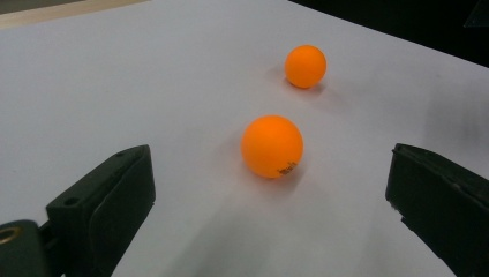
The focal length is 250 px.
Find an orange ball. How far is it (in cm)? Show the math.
Location: (272, 147)
Endpoints: (272, 115), (272, 177)
Apparent size = 177 − 115 = 62 px
Real size ≈ 3.7 cm
Depth = focal length × real size / apparent size = 250 × 3.7 / 62 = 14.9 cm
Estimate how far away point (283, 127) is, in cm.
14.9
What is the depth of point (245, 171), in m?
0.171
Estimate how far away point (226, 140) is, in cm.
19.0
